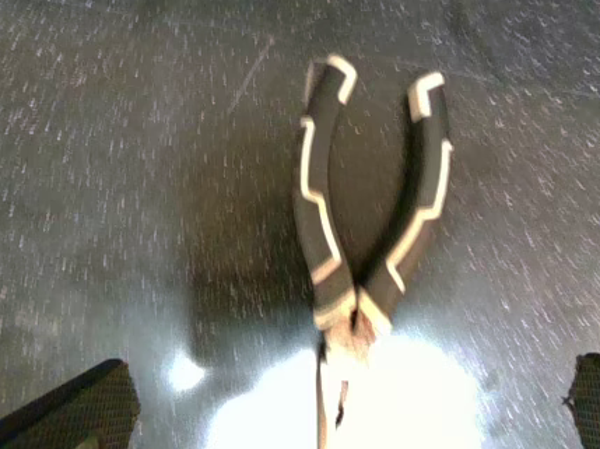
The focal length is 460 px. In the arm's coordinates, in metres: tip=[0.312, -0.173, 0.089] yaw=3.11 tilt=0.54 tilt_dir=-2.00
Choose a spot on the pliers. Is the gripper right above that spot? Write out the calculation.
Pliers: pixel (417, 230)
Going straight down, the gripper lands at: (314, 323)
Error right in the image ≈ 0.036 m
Error up in the image ≈ 0.034 m
Image right, in the arm's axes = (cos(yaw), sin(yaw)) = (cos(3.11), sin(3.11)) = (-1.000, 0.032)
Image up, in the arm's axes = (-sin(yaw), cos(yaw)) = (-0.032, -1.000)
Move = error right × image right + error up × image up = 0.036 × (-1.000, 0.032) + 0.034 × (-0.032, -1.000) = (-0.037, -0.033) m
Target = tip + move = (0.312, -0.173) + (-0.037, -0.033) = (0.275, -0.206) m
Distance to move = √((-0.037)² + (-0.033)²) = 0.050 m
Lined up (within 0.02 m)? 0.050 ≥ 0.02, so no
